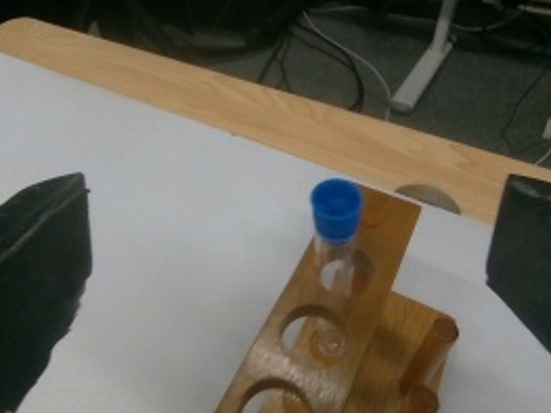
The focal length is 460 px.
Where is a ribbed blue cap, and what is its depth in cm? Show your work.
Location: (336, 198)
Edge pixels: (336, 179), (336, 240)
Size in pixels = 240 - 179 = 61 px
Physical size: about 2.0 cm
Depth = focal length * physical size / size in pixels = 460 * 2.0 / 61 = 15.1 cm
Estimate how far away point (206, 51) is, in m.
1.652
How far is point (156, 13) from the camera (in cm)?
158.3
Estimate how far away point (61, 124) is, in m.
0.390
